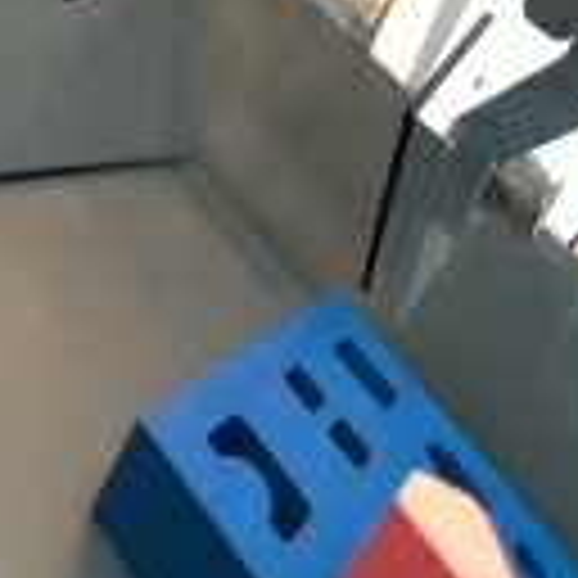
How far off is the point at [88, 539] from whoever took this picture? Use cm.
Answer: 31.2 centimeters
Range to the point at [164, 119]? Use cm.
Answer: 59.1 centimeters
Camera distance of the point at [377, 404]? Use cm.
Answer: 44.1 centimeters
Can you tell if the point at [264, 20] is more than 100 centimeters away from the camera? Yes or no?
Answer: No
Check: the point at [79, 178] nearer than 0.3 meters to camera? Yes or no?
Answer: No
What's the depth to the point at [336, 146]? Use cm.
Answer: 58.5 centimeters
